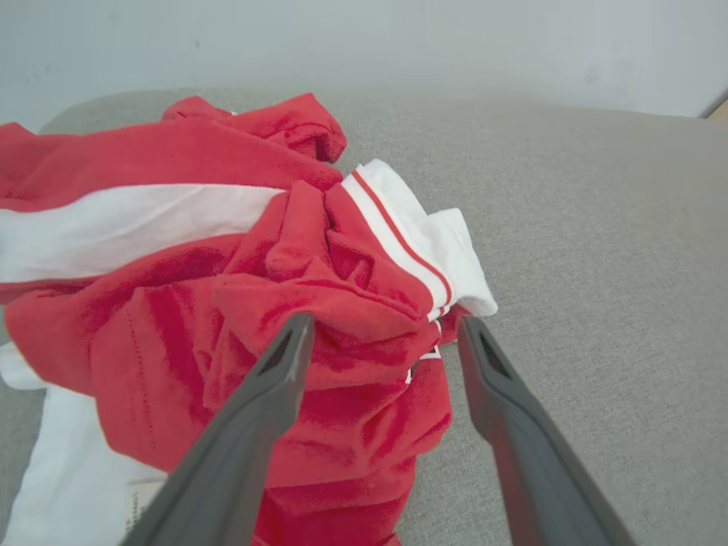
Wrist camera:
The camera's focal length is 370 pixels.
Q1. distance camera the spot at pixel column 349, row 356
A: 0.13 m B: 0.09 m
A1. A

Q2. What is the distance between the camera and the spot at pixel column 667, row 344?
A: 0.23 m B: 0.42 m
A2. A

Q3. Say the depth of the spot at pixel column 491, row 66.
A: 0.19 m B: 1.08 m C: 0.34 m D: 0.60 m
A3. D

